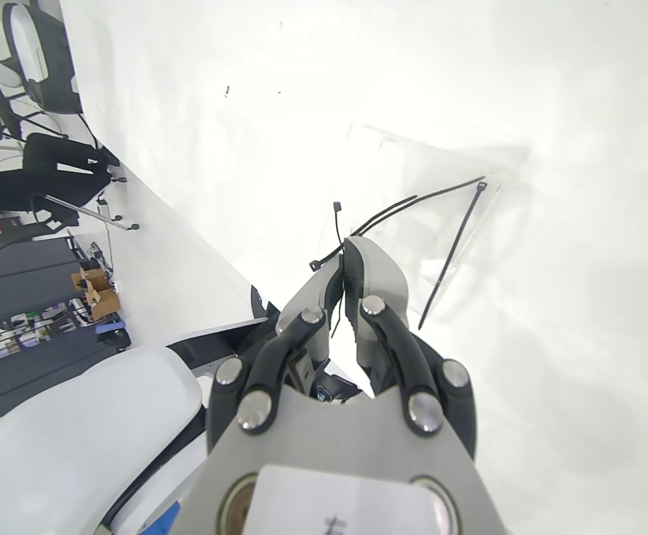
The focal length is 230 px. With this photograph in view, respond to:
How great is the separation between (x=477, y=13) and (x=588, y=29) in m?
0.05

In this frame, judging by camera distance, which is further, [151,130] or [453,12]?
[151,130]

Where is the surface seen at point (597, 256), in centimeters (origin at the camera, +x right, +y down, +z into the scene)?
(13.8, 0.3, 12.3)

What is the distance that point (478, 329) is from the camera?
0.17 m

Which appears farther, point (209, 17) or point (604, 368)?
point (209, 17)

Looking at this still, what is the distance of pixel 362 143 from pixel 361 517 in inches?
7.43

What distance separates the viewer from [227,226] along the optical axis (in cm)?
31.1

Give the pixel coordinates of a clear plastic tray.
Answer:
(486,167)

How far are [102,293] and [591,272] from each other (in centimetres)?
514.1

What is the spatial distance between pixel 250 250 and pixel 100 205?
3585 millimetres

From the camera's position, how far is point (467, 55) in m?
0.13

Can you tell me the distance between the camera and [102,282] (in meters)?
3.52

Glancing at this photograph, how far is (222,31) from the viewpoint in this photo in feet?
0.73

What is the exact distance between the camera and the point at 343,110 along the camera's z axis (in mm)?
177

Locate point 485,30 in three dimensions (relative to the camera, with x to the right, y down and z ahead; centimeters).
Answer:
(7.6, -11.8, 12.1)

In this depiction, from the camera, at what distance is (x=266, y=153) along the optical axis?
0.769 feet

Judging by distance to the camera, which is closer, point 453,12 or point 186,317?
point 453,12

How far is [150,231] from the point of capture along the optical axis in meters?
2.20
